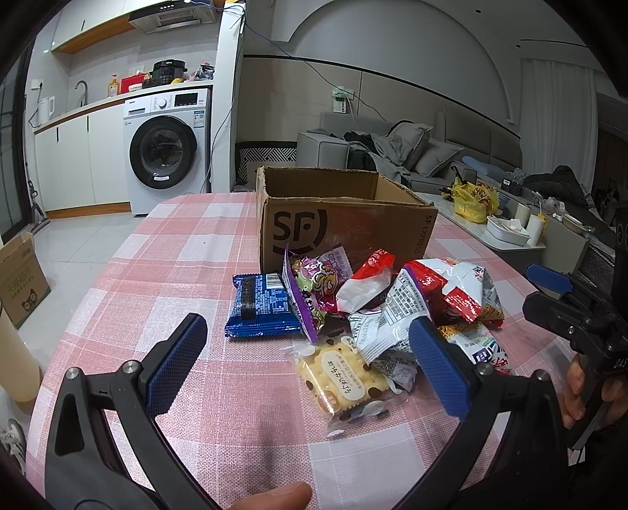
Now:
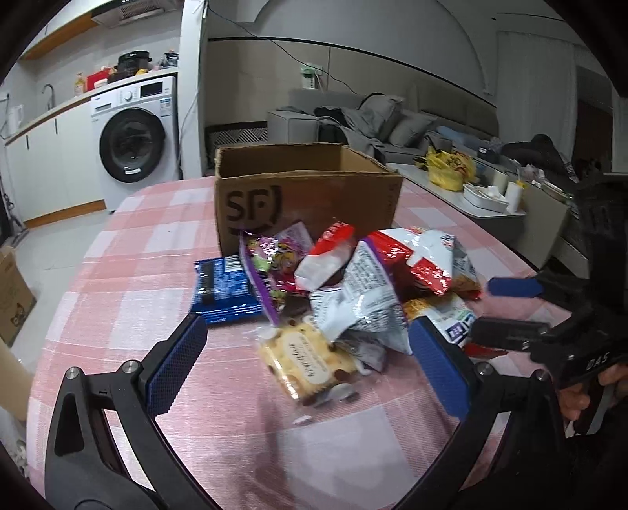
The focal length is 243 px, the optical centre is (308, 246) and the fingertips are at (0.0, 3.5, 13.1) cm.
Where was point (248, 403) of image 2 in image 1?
[281, 416]
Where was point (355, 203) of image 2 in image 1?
[392, 232]
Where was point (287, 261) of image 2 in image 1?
[328, 283]
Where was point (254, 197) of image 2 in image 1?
[301, 219]
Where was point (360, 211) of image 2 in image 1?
[396, 240]
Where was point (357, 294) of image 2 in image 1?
[399, 318]
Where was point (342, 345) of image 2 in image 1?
[377, 365]
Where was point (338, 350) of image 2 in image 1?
[372, 369]
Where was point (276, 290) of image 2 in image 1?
[318, 310]
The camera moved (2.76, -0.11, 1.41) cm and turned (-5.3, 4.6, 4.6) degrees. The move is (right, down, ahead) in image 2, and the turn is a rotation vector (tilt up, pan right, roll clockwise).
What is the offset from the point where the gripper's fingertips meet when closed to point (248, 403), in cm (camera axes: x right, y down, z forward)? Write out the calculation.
Same point in image 1: (281, 416)
Lens distortion: too large to triangulate
Estimated depth: about 18.6 cm
Right of the camera: about -5.6 cm
Down from the camera: about 14.7 cm
Offset = (right, down, depth) - fingertips = (-5.6, 14.7, 18.6) - (0.0, 3.5, 13.1) = (-5.6, 11.2, 5.5) cm
Would the fingertips close on that exact spot? no
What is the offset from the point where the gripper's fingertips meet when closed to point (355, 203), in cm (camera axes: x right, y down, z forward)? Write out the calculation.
Same point in image 1: (392, 232)
Lens distortion: too large to triangulate
Estimated depth: about 34.8 cm
Right of the camera: about 6.9 cm
Down from the camera: about -6.4 cm
Offset = (right, down, depth) - fingertips = (6.9, -6.4, 34.8) - (0.0, 3.5, 13.1) = (6.9, -9.9, 21.7) cm
Would the fingertips close on that exact spot? no
